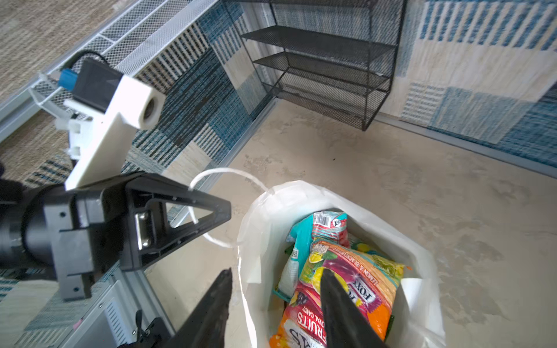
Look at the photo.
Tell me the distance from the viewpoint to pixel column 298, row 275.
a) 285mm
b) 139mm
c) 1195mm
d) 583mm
a) 285mm
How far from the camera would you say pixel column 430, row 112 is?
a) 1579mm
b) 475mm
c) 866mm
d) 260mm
b) 475mm
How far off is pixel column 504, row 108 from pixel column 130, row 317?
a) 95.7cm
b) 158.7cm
a) 95.7cm
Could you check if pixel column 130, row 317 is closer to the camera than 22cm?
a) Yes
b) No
b) No
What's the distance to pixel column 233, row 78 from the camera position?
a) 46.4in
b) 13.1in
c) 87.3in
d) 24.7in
d) 24.7in
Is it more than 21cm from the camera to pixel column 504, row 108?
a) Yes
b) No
a) Yes
